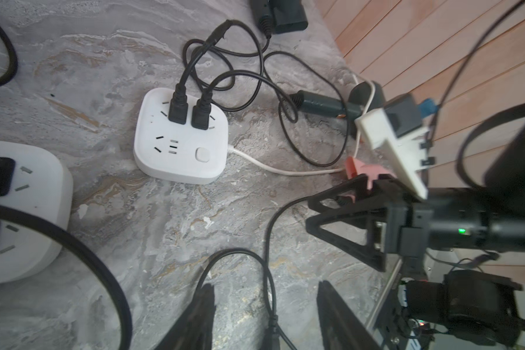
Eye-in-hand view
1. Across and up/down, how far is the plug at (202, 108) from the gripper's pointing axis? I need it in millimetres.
left by 69 and up by 56
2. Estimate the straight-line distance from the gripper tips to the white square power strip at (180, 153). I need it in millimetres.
168
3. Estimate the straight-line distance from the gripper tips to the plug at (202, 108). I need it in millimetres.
181
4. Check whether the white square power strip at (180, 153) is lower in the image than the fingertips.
no
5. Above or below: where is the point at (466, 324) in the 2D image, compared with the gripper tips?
below
